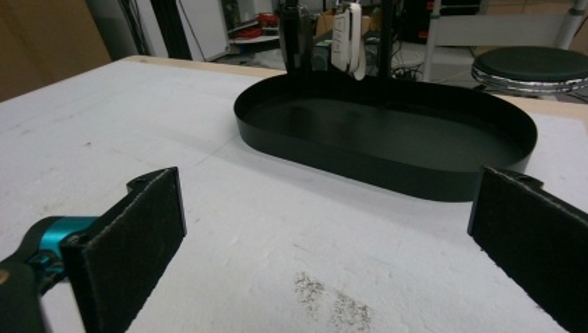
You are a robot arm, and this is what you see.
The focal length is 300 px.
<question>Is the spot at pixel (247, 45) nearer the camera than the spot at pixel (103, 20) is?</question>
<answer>No</answer>
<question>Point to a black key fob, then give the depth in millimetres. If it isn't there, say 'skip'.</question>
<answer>skip</answer>
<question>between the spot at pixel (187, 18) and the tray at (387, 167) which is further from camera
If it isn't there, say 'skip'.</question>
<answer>The spot at pixel (187, 18)</answer>
